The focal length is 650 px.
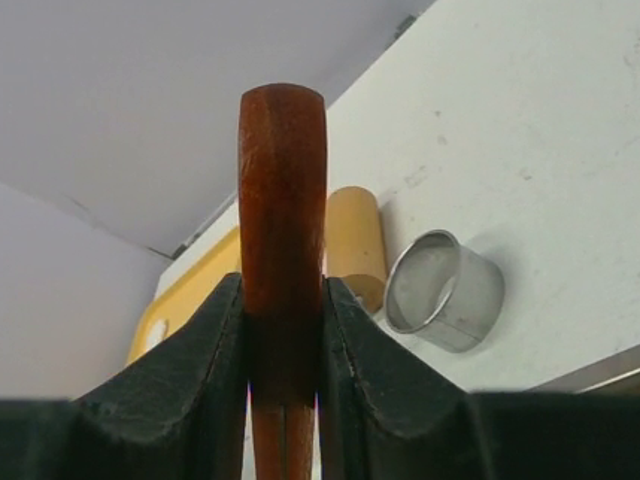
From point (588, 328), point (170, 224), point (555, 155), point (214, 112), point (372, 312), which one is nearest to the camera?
point (588, 328)

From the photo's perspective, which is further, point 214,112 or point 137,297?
point 137,297

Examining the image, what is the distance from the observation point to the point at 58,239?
0.951 meters

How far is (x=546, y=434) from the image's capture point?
0.034 metres

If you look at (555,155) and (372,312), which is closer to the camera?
(555,155)

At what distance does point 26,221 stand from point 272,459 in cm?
90.4

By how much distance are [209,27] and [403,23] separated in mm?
208

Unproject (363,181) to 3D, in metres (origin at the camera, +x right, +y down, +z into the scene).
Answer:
(0.036, -0.051, 0.552)

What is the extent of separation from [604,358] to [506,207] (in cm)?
12.5

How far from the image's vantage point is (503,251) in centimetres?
35.9

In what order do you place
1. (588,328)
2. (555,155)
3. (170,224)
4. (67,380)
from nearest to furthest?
(588,328) → (555,155) → (67,380) → (170,224)

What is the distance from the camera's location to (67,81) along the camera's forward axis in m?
0.767

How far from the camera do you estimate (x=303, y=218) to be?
10.4 centimetres

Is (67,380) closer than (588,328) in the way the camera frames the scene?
No

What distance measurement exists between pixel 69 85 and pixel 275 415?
74.4cm

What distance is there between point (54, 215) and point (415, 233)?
70.0 centimetres

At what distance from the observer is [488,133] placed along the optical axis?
1.384 ft

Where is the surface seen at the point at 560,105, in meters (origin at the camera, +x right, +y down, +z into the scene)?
(0.137, -0.078, 0.371)

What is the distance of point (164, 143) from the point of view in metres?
0.842

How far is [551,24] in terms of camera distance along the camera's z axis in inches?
16.26

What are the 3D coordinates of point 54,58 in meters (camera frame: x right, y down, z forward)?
(-0.313, -0.214, 0.740)

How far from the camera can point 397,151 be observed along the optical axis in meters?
0.522

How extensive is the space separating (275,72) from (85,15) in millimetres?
217
